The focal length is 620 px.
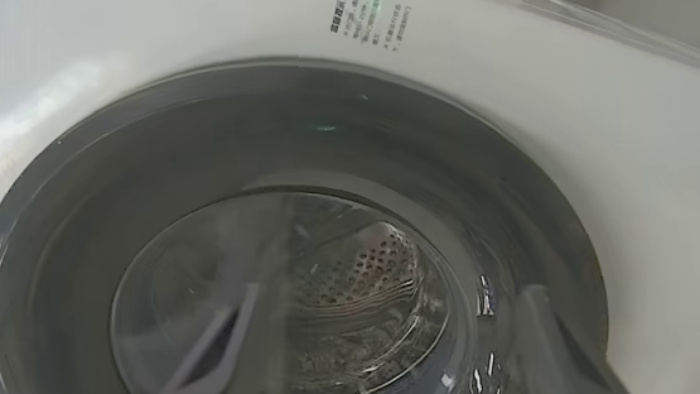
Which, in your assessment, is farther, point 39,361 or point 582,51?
point 39,361

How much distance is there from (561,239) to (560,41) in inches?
5.13

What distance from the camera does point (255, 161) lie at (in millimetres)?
413

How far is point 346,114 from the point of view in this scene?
15.09 inches

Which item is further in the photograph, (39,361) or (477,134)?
(39,361)

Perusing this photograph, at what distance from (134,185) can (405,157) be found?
0.580 ft

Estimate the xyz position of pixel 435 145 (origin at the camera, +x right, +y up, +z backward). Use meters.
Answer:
(0.053, 0.032, -0.394)

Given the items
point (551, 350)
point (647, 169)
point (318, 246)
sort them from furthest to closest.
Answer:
point (318, 246) > point (647, 169) > point (551, 350)

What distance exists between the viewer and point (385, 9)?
0.394 meters

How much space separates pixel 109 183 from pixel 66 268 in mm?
80

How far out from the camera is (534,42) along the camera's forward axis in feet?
1.324

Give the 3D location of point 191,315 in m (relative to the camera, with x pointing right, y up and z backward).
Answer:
(-0.132, -0.097, -0.514)

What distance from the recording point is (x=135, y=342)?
509mm

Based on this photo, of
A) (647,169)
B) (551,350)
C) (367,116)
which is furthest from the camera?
(647,169)

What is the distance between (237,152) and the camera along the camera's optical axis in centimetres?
40.5

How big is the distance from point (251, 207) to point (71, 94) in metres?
0.138

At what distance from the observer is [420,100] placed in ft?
1.239

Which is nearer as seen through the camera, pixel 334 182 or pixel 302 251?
pixel 334 182

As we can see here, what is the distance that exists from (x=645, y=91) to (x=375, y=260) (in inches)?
9.47

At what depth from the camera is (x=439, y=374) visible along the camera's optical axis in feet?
1.803

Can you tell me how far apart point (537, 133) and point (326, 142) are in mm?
147

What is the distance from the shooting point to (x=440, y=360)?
1.792ft

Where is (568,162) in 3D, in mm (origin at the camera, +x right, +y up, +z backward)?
(153, 25, -436)
